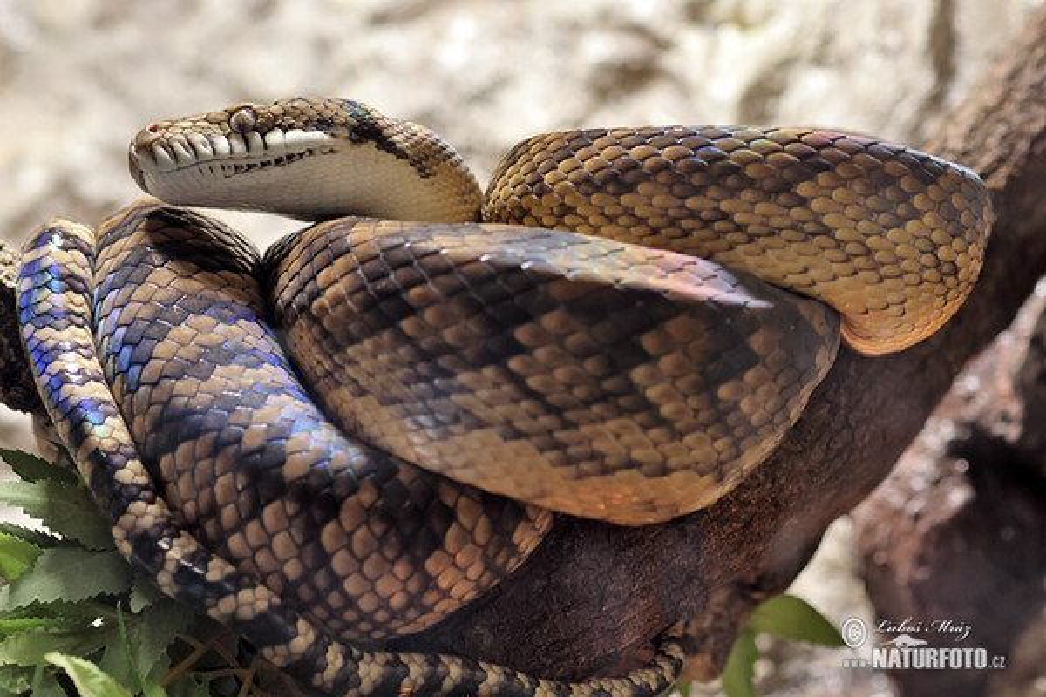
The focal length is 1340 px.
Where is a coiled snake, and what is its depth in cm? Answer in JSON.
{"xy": [459, 358], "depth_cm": 32.9}
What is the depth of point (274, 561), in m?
0.331
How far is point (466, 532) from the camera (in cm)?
34.0
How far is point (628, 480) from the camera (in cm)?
33.7
